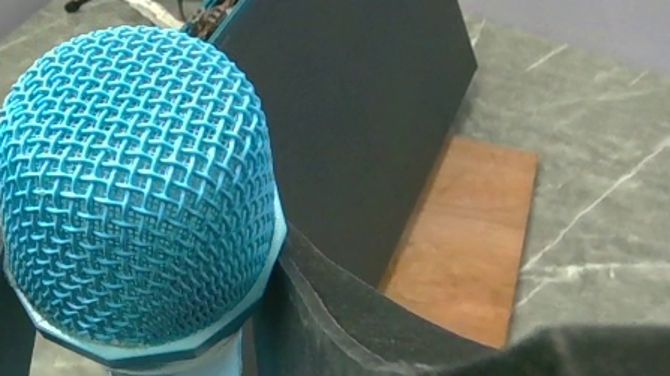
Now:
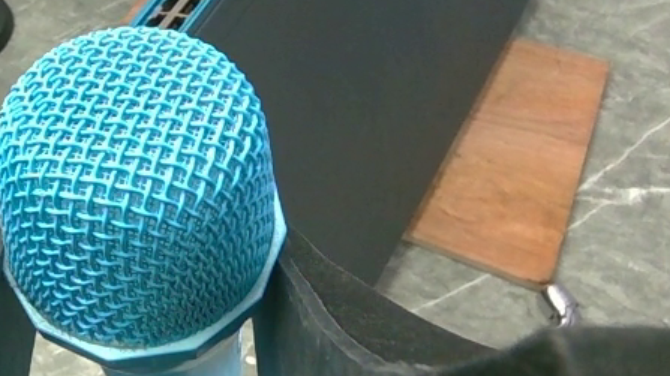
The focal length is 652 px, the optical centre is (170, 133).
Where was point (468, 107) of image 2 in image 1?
[414, 198]
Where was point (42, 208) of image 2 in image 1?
moved
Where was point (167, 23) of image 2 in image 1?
hidden
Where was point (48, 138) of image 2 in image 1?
moved
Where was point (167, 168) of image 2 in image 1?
moved
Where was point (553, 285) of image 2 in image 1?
hidden
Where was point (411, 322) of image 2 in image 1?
on the gripper
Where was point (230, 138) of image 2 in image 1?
moved
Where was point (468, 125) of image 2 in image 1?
[417, 215]
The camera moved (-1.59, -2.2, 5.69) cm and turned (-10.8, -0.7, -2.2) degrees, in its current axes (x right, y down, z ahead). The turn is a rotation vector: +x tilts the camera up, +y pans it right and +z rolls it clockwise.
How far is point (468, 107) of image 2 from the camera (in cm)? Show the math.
Match in image 1: (414, 198)
Lens distortion: small
With the camera's turn undone = (414, 198) rotated by (10.8, 0.7, 2.2) degrees = (422, 84)
Shift in x = 422 − 468 = -46 px
Pixels from centre = 422 − 170 = 252 px
Depth = (focal length × move right − pixels from centre × move ahead) / shift = (652 × (-1.59) − 252 × 5.69) / (-46) = (-1036.68 − 1433.88) / (-46) = -2470.56 / (-46) = 53.7 cm
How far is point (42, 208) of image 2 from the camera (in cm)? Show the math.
Match in image 1: it moved, so can't triangulate
Estimated depth ≈ 9.0 cm
